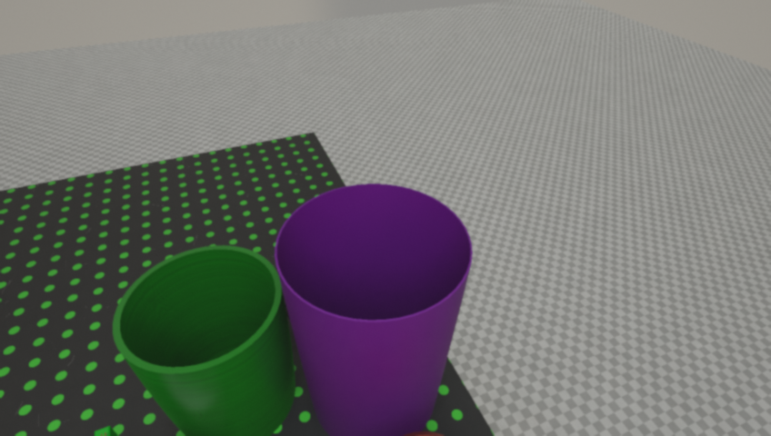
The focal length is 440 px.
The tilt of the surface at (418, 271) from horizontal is 88°.
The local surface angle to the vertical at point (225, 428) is 3°.
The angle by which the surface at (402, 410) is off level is 88°.
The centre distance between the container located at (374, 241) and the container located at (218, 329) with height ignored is 13.0 cm.
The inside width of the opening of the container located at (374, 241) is 13.1 cm.
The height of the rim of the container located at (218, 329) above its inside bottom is 13.5 cm.
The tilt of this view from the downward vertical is 49°.
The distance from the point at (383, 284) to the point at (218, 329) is 16.8 cm.
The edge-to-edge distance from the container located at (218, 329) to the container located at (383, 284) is 0.6 cm.
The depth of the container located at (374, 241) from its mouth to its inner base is 19.7 cm.
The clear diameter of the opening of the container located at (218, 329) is 11.0 cm.
